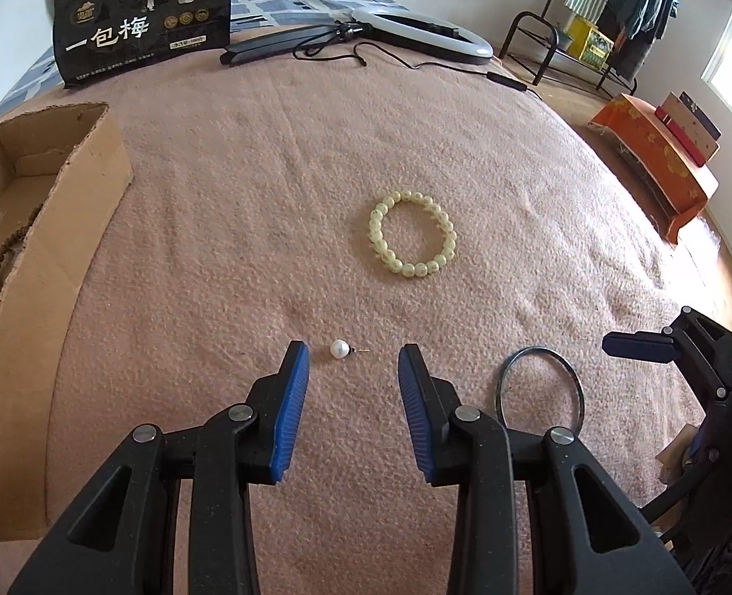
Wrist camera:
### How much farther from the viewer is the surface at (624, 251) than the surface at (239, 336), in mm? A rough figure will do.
102mm

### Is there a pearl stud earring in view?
yes

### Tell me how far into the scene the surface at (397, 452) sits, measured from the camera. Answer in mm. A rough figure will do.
138mm

